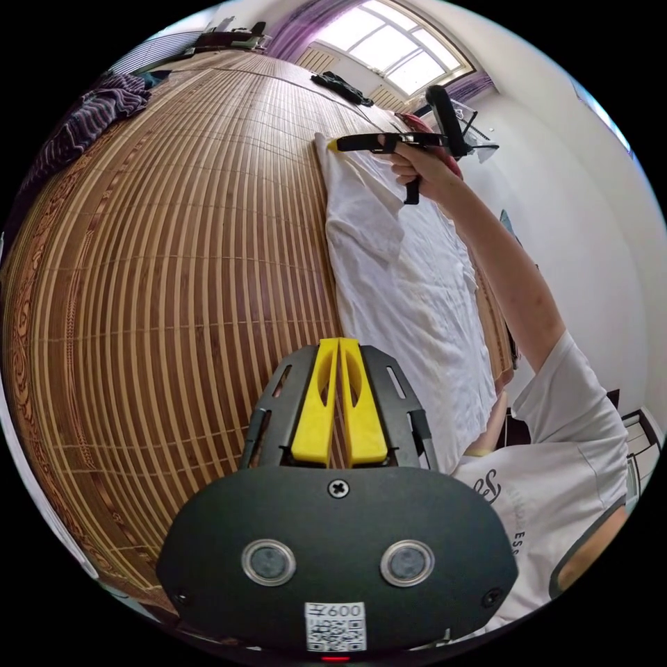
**Question:** Can you measure the spot at <171, 433> to the spot at <437, 317> in inches? Digits only.
**Answer:** 32.5

**Question:** Can you measure the spot at <173, 280> to the spot at <258, 213> in inches? Digits only.
**Answer:** 8.7

**Question:** Can you measure the spot at <231, 313> to the spot at <221, 180> in inches? Digits only.
**Answer:** 12.1

